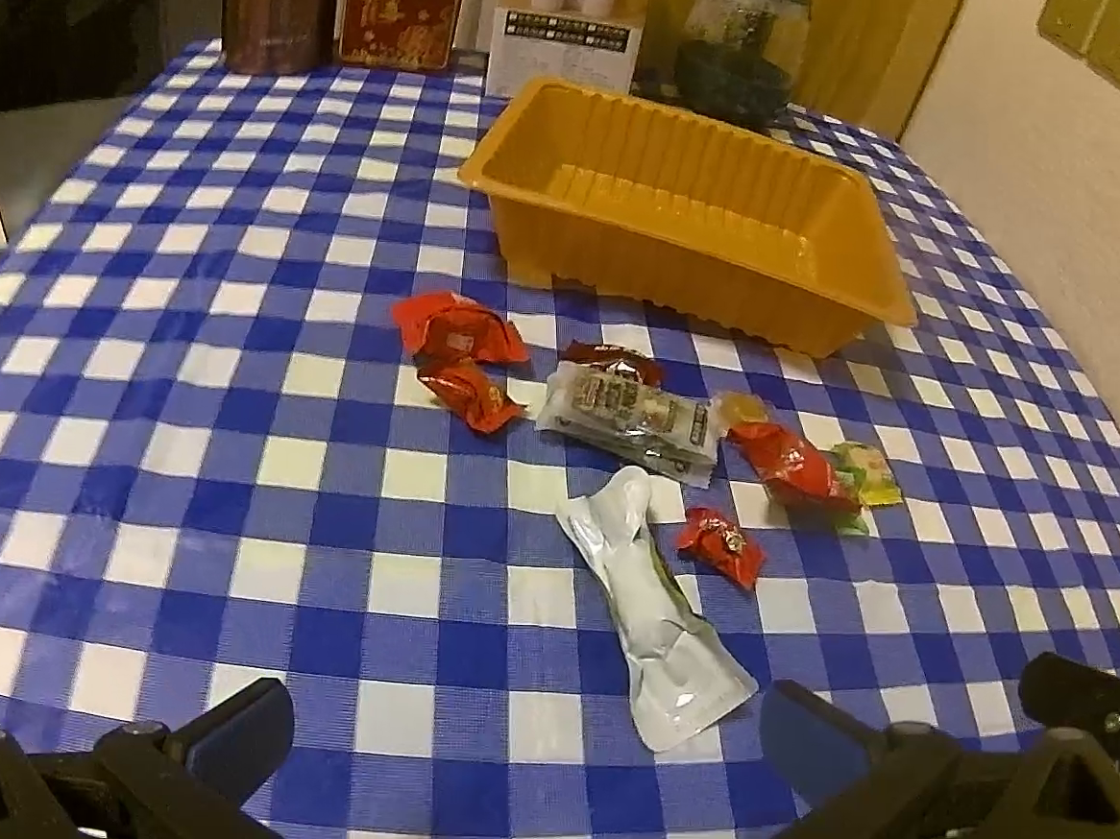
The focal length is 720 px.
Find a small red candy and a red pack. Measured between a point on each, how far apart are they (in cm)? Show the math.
Small red candy: pixel (725, 541), depth ≈ 30.2 cm
Red pack: pixel (788, 471), depth ≈ 31.2 cm
Offset in the image plane ≈ 4.6 cm
Depth offset = 31.2 − 30.2 = 1.0 cm
Distance = √(offset in the image plane² + depth offset²) = √(4.6² + 1.0²) = 4.7 cm
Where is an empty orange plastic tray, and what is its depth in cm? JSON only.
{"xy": [872, 282], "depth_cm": 40.8}
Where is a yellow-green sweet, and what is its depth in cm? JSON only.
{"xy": [869, 480], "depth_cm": 35.0}
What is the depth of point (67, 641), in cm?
23.7
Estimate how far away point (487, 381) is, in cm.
34.1
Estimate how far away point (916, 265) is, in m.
0.543
